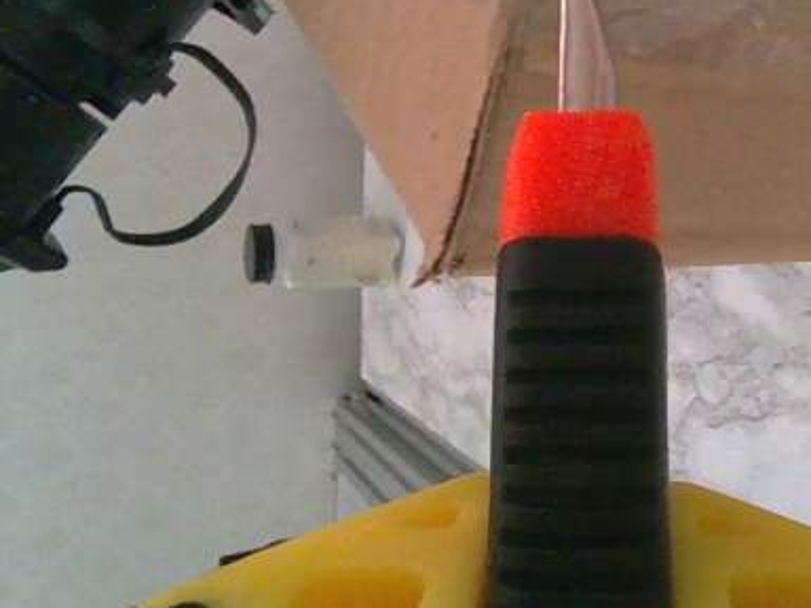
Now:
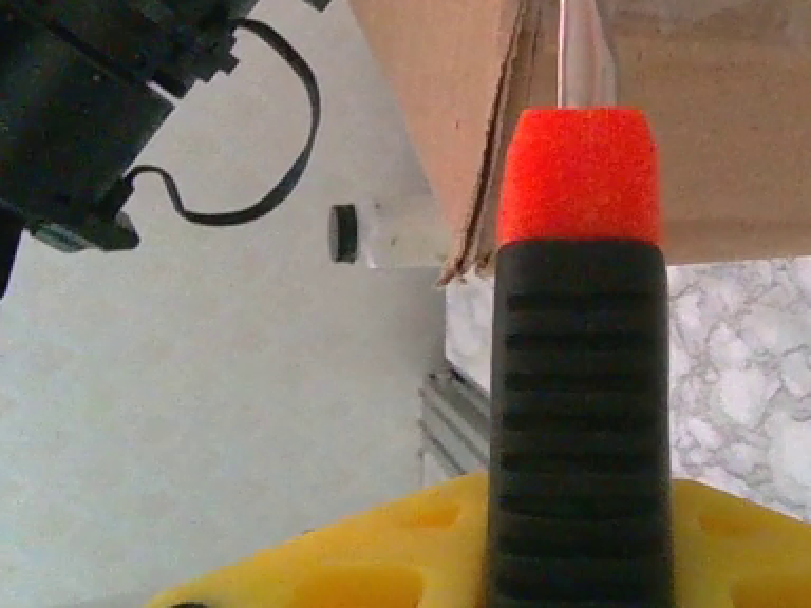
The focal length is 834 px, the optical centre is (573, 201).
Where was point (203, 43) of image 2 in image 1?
[142, 66]
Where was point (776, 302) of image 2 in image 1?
[692, 317]
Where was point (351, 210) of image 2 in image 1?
[268, 230]
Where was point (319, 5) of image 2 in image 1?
[254, 29]
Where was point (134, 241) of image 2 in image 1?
[62, 262]
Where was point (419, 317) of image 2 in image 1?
[333, 338]
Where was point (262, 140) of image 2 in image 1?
[172, 158]
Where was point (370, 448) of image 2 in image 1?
[282, 472]
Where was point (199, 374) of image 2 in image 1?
[101, 400]
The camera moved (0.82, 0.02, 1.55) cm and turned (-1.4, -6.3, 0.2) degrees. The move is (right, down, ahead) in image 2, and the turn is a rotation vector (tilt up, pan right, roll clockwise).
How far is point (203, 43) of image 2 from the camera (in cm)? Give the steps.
Same point in image 1: (142, 66)
Lens distortion: small
With the camera's turn undone = (142, 66) rotated by (1.4, 6.3, -0.2) degrees = (250, 53)
Parallax in x = 250 - 203 = 47 px
Pixels from centre = 250 - 573 = -323 px
Depth = (focal length * move right - pixels from centre * move ahead) / parallax = (834 * 0.82 - (-323) * 1.55) / 47 = (683.88 - (-500.65)) / 47 = 1184.53 / 47 = 25.2 cm
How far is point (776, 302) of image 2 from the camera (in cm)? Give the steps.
Same point in image 1: (692, 317)
Lens distortion: small
With the camera's turn undone = (692, 317) rotated by (1.4, 6.3, -0.2) degrees = (787, 298)
Parallax in x = 787 - 776 = 11 px
Pixels from centre = 787 - 573 = 214 px
Depth = (focal length * move right - pixels from centre * move ahead) / parallax = (834 * 0.82 - 214 * 1.55) / 11 = (683.88 - 331.7) / 11 = 352.18 / 11 = 32.0 cm
